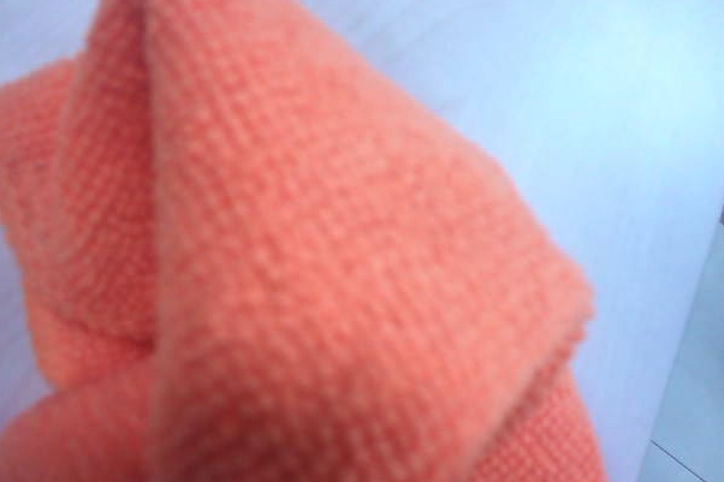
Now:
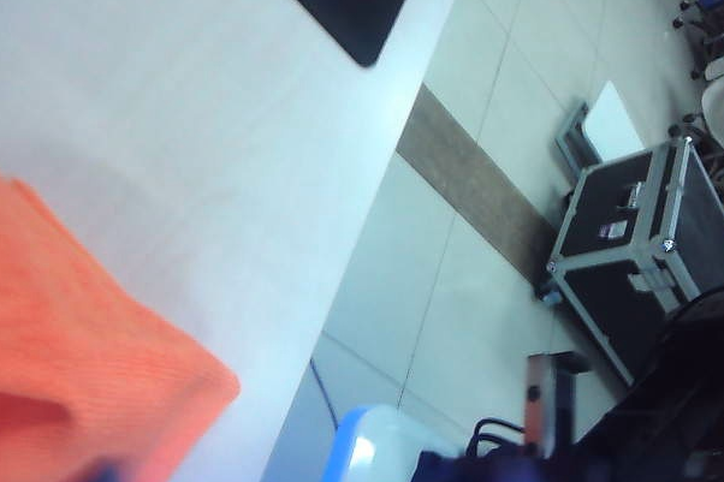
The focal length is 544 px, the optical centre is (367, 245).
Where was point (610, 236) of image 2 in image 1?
out of view
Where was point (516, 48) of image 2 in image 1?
out of view
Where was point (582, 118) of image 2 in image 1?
out of view
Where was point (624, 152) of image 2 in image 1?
out of view
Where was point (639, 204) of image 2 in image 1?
out of view
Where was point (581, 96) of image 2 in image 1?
out of view
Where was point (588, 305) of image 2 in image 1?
out of view
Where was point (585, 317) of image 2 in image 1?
out of view
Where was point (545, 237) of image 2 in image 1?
out of view
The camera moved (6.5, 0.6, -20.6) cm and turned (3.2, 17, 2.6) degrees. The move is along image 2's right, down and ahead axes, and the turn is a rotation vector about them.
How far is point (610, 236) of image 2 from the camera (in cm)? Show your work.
In image 1: out of view, so can't triangulate
Depth by eye ≈ 174.3 cm
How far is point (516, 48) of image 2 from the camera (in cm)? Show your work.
In image 1: out of view, so can't triangulate
Depth by eye ≈ 219.3 cm
